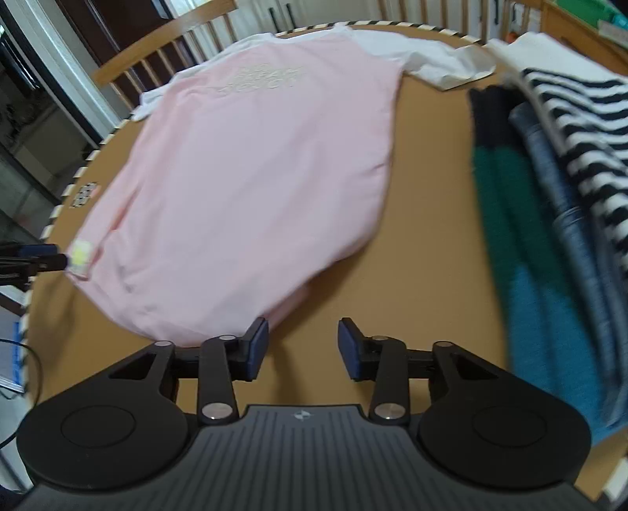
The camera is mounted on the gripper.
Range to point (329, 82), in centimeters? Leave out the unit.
33
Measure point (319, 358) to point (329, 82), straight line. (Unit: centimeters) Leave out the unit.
33
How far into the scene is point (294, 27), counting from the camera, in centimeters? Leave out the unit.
97
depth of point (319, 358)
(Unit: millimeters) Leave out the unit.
179
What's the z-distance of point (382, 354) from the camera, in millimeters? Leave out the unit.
87
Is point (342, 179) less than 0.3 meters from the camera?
yes
